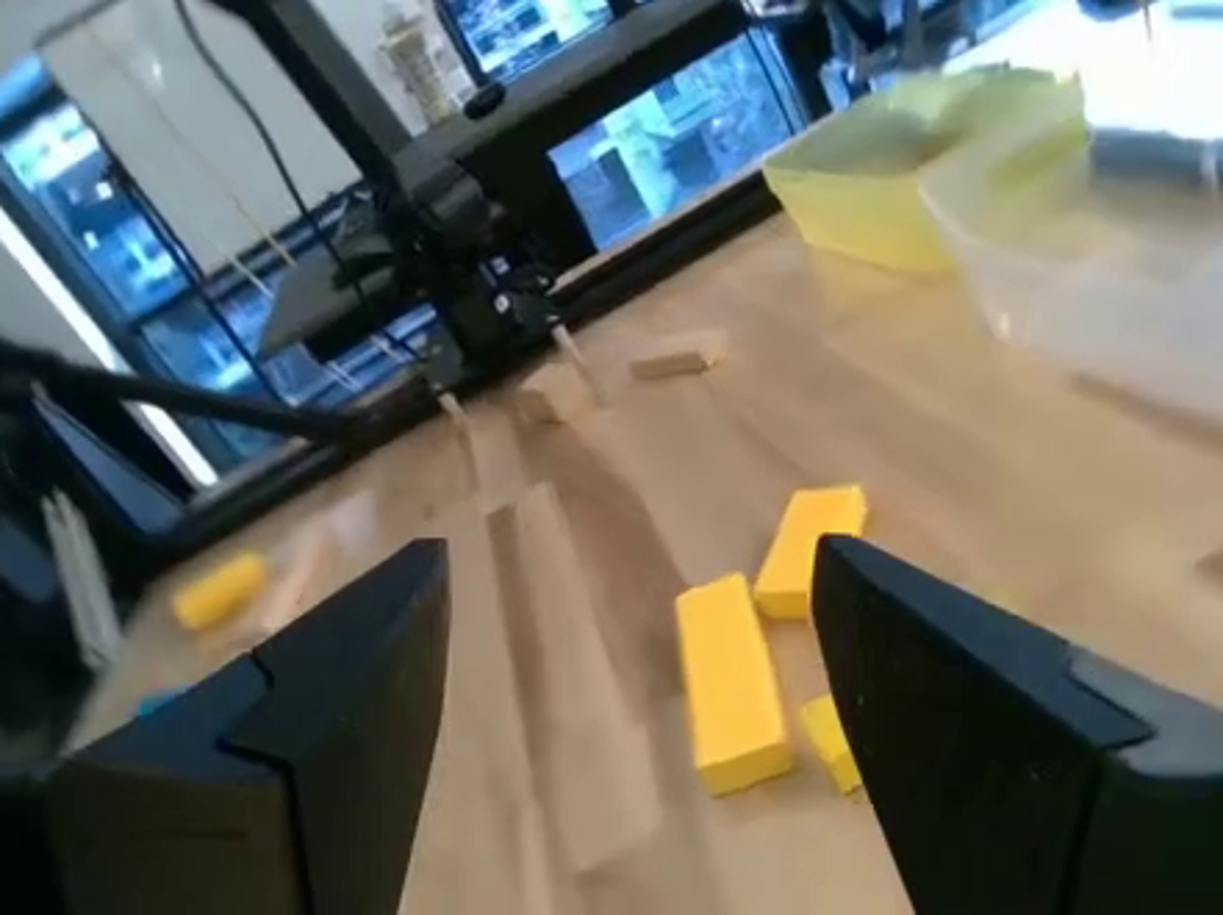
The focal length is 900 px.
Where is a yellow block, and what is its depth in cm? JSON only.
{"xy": [727, 669], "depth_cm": 32.0}
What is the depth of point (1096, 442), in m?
0.342
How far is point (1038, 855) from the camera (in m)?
0.065
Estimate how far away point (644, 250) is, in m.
0.798
